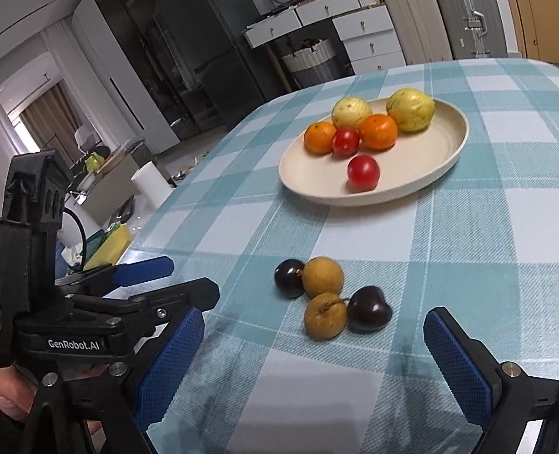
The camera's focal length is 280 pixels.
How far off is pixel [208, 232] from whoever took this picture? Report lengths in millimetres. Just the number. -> 317
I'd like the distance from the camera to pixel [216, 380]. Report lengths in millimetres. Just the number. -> 171
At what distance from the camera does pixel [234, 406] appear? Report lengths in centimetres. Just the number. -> 15.0
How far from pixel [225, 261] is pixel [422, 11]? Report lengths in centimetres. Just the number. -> 165.2
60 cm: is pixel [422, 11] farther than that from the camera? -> yep
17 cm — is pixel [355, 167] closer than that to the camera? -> nope
